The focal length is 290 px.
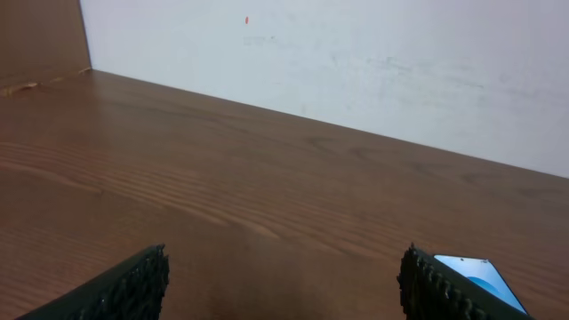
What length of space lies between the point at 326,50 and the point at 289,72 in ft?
0.29

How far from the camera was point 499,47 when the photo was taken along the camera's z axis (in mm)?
502

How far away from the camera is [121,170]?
38.4cm

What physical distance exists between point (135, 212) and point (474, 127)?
621mm

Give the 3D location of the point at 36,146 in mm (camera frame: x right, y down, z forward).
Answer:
(-350, -20, 399)

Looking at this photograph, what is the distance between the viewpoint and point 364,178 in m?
0.47

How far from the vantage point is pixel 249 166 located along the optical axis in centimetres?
44.2

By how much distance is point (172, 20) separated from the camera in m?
0.59

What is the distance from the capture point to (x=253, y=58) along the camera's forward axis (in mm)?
597

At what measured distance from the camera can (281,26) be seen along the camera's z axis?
1.819 feet

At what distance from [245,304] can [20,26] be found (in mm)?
629

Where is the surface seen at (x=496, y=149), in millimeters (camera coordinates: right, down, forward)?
(438, -23, 597)

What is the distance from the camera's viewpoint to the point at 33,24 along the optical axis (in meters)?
0.53

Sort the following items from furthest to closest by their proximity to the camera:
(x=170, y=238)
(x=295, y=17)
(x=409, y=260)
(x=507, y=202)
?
1. (x=295, y=17)
2. (x=507, y=202)
3. (x=170, y=238)
4. (x=409, y=260)

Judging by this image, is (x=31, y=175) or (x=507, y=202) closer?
(x=31, y=175)

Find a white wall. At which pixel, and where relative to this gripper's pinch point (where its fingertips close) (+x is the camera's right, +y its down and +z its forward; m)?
[356, 62], offset (0.136, -0.224, 0.465)

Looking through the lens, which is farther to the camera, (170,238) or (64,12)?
(64,12)

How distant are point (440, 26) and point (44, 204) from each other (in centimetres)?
63.5
